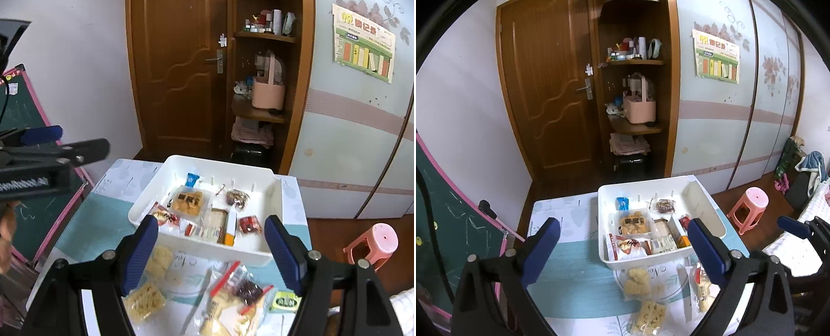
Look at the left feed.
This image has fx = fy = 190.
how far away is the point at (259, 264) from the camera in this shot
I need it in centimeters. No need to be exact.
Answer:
32 centimeters
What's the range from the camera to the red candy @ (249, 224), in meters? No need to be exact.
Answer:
0.40 meters
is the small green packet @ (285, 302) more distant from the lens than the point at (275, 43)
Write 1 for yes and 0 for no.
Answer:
0
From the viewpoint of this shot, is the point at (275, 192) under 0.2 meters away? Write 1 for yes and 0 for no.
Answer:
0
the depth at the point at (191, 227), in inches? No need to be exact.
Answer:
16 inches
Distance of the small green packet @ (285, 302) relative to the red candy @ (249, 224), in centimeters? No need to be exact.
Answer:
20 centimeters
